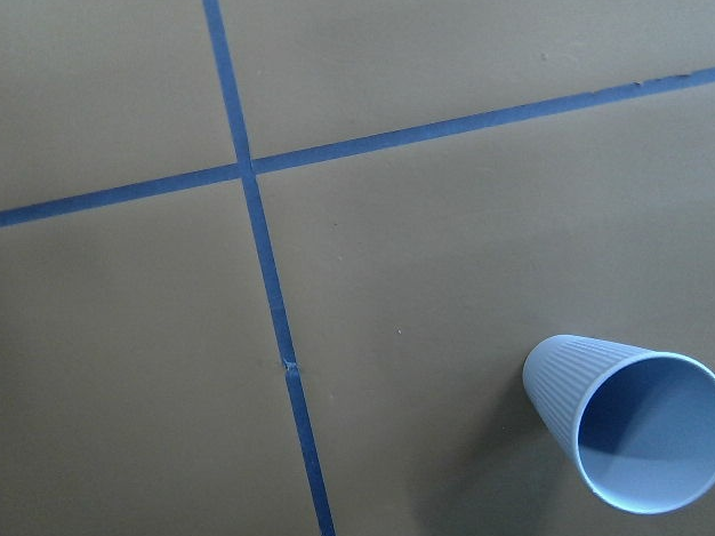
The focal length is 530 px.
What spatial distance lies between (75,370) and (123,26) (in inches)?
8.81

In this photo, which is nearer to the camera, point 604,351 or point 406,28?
point 604,351

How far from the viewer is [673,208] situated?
0.362 metres

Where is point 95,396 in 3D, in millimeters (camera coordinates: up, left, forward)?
(-85, 173, 350)

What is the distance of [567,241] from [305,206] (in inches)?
6.99

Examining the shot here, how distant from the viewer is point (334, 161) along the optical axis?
34.9 centimetres

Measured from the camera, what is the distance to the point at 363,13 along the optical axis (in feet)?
1.126

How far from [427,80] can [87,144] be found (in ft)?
0.732

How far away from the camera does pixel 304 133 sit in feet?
1.137

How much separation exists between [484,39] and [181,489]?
36.1cm

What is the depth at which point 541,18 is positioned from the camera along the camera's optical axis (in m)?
0.349

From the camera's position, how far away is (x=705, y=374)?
0.266 meters

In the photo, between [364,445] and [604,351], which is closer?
[604,351]

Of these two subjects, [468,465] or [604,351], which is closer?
[604,351]

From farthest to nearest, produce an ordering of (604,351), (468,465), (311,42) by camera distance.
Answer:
1. (468,465)
2. (311,42)
3. (604,351)

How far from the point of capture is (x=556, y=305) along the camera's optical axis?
0.362m

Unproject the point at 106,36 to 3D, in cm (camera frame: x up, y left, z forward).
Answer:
(14.7, 15.9, 33.6)

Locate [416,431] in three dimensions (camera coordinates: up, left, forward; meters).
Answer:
(-0.112, -0.040, 0.363)

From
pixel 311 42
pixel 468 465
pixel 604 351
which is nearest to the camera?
pixel 604 351

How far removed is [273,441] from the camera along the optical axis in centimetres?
35.8

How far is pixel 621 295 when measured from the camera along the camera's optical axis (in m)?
0.364

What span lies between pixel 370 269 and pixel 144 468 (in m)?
0.202

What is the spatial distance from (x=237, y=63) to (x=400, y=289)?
0.181 metres
